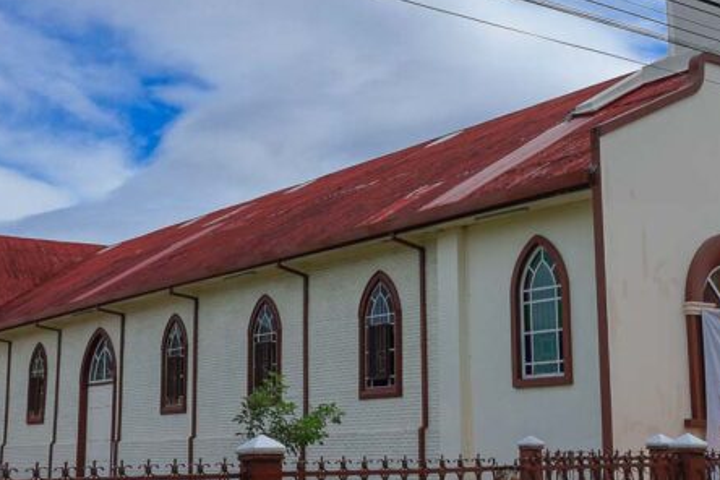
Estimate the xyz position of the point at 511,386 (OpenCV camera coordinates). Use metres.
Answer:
(2.02, 1.95, 16.35)

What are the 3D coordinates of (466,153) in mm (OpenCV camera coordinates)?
(1886, -1536, 21612)

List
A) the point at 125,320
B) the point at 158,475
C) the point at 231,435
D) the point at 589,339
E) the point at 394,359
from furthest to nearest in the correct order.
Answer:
the point at 125,320 → the point at 231,435 → the point at 394,359 → the point at 589,339 → the point at 158,475

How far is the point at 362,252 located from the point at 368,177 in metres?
6.04

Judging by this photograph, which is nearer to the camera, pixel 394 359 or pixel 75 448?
pixel 394 359

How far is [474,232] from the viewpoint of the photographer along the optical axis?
57.0ft

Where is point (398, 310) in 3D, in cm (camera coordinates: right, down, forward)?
(59, 106, 1862)

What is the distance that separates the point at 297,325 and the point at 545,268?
6125mm

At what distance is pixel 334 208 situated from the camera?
2275 centimetres

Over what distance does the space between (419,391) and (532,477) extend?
26.1 feet

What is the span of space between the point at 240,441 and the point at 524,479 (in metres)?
12.2

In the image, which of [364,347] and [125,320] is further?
[125,320]

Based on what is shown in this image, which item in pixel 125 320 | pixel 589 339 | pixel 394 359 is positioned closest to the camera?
pixel 589 339

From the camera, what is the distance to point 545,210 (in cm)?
1612

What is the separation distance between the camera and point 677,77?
18.0 metres

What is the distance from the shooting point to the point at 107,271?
1232 inches

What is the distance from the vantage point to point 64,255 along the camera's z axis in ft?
130

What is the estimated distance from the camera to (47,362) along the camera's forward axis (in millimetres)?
29659

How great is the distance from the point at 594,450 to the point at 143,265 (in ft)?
51.3

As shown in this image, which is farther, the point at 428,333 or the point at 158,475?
the point at 428,333

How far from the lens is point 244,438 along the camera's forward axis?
2094 cm

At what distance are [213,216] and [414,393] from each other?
52.8ft

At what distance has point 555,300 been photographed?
15900 millimetres
